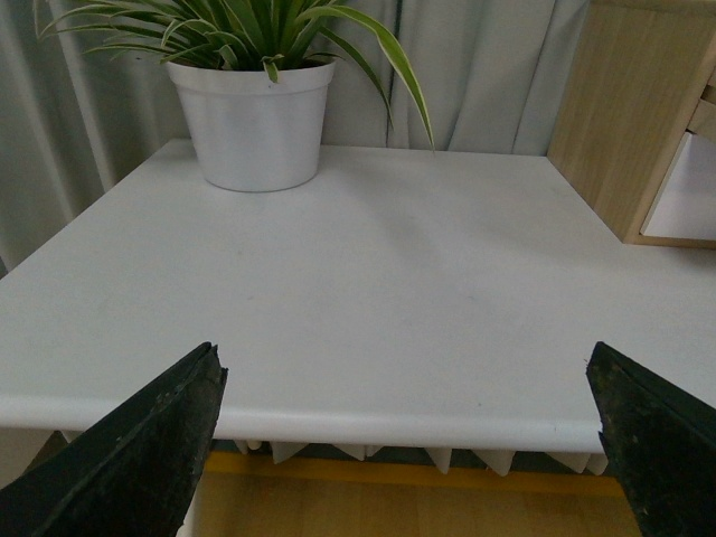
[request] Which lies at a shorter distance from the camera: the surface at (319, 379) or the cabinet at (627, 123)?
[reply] The nearer one is the surface at (319, 379).
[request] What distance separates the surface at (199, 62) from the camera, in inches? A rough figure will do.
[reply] The camera is 17 inches from the surface at (199, 62).
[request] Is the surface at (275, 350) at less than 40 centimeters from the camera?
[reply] yes
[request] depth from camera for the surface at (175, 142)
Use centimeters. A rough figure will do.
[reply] Looks like 65 centimeters.
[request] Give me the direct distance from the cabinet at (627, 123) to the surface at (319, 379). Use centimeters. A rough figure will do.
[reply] About 41 centimeters.
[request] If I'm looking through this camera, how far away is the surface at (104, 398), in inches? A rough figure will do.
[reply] Looks like 11 inches.
